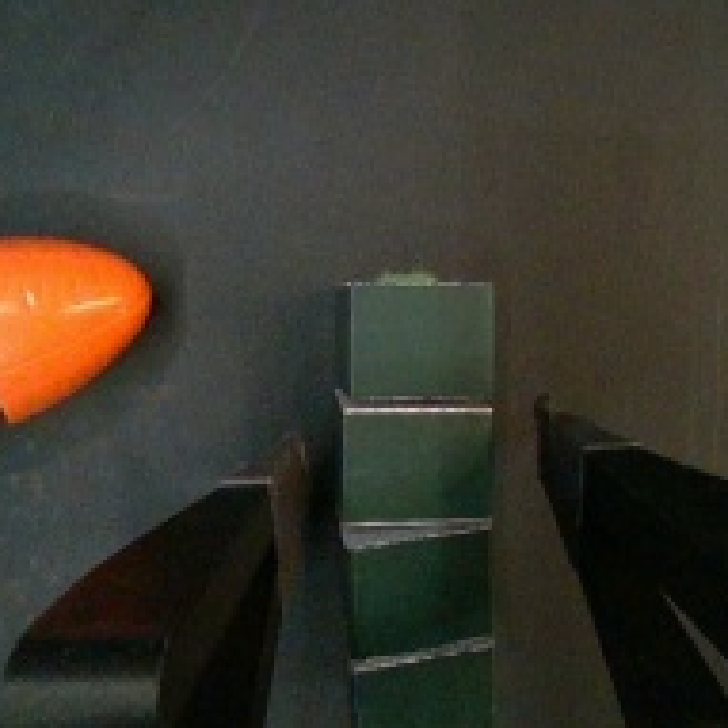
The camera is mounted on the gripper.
Tell me how far into the scene the point at column 97, row 299 sits, measured from the camera. Use meters.
=> 0.143 m
How far is the point at column 417, row 36 from where the picture was taken? Use meters.
=> 0.164 m
What's the depth of the point at column 672, row 154 in this frame? Use meters.
=> 0.173 m
Estimate the camera's range to the point at column 619, row 356. Use meters.
=> 0.178 m
